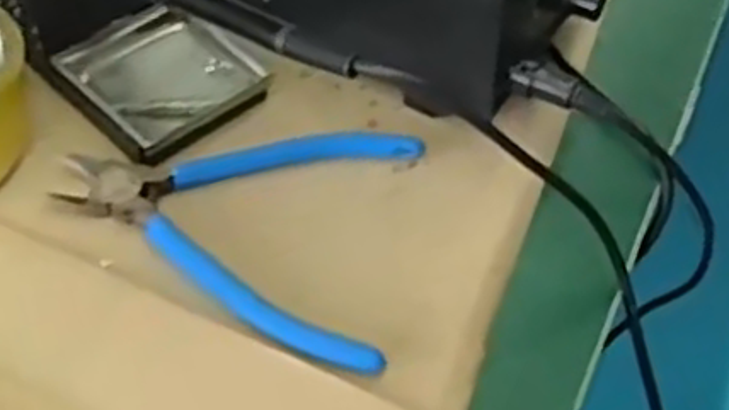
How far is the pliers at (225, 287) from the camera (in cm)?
43.5
